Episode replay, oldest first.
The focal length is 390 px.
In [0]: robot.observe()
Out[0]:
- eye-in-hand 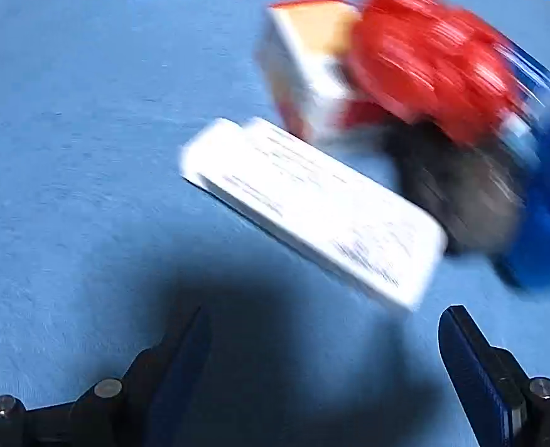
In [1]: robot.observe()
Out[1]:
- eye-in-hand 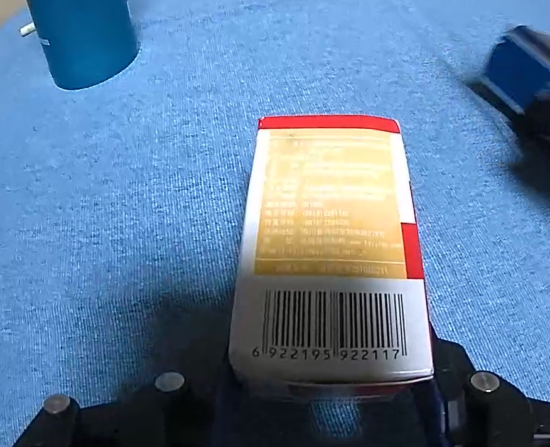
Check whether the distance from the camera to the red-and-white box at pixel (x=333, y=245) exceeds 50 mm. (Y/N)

Y.

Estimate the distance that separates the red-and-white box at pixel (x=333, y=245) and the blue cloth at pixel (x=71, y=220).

About 125 mm.

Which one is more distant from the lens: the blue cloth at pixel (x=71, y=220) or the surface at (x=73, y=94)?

The surface at (x=73, y=94).

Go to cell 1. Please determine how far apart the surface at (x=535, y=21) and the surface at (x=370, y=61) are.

About 231 mm.

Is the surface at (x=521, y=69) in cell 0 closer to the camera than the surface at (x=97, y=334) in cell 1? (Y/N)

N.

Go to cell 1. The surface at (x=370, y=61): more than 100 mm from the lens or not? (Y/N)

Y.

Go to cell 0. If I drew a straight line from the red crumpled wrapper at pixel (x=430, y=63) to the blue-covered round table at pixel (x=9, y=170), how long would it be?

About 214 mm.

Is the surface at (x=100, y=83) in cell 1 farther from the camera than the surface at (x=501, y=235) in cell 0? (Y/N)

Y.

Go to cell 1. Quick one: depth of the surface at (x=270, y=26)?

About 244 mm.

